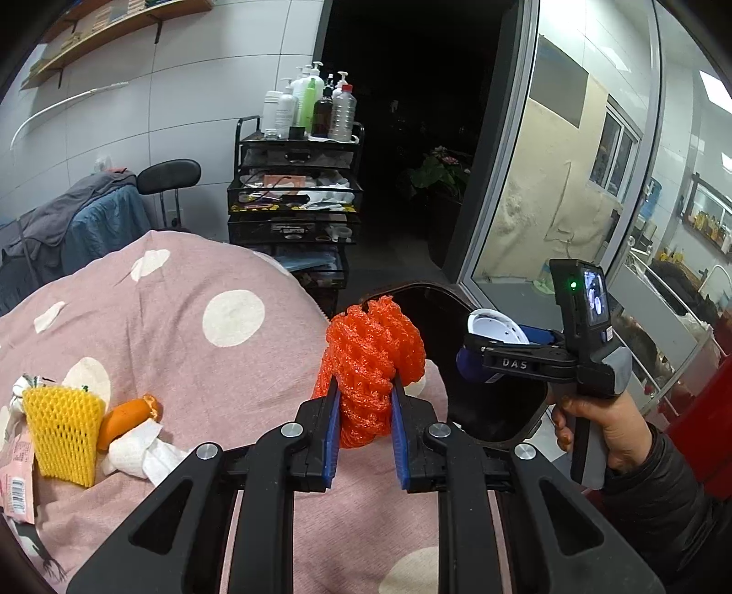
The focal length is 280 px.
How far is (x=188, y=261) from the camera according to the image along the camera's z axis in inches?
11.84

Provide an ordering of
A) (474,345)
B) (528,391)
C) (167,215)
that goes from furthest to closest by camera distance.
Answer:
1. (167,215)
2. (528,391)
3. (474,345)

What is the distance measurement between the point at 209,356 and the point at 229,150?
3.699 ft

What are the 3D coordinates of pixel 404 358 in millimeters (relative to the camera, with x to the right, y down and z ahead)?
(15, 21, 113)

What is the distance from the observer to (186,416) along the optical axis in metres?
0.197

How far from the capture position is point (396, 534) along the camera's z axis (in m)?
0.125

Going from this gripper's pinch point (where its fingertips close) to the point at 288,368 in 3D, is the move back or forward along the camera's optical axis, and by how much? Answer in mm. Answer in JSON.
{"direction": "forward", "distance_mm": 90}

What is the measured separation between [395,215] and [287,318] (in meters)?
2.659

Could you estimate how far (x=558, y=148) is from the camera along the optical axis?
1239mm

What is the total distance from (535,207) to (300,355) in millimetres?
1829

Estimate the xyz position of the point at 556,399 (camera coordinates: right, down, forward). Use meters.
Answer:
(0.182, 0.089, 0.215)

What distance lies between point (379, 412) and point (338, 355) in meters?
0.028

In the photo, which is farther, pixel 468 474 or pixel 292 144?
pixel 292 144

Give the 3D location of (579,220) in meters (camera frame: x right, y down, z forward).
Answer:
(1.658, -0.672, 1.654)

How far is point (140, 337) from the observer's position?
0.219 meters

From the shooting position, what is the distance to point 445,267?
1.826 metres

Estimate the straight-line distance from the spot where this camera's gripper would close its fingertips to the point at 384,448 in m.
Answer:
0.075

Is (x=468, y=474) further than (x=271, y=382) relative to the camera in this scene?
No

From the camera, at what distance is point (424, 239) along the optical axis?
233.0 centimetres

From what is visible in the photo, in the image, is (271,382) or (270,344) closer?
(271,382)

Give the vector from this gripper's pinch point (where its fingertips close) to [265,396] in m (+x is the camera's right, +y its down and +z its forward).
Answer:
(-0.078, 0.034, 0.068)

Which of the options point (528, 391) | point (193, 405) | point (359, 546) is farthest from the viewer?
point (528, 391)

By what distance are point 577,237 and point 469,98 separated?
1.682 m

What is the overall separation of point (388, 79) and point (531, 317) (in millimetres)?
2581

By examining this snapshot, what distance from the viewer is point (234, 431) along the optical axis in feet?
0.562

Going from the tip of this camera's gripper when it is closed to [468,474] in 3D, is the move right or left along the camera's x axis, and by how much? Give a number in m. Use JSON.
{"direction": "right", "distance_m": 0.025}

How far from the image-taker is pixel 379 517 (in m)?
0.134
